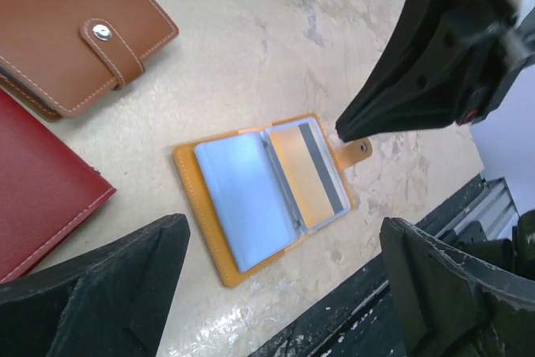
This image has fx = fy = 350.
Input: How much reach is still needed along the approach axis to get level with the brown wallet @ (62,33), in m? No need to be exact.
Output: Estimated 0.10 m.
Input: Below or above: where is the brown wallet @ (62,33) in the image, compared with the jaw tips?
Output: The brown wallet @ (62,33) appears above the jaw tips in the image.
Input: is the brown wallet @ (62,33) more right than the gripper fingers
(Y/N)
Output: N.
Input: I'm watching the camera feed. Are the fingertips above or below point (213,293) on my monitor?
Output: In the camera image, the fingertips are above point (213,293).
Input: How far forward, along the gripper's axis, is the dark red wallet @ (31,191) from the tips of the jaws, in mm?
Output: I'd say 20 mm.
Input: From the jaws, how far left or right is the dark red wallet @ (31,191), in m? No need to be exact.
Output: Best guess: 0.12 m left.
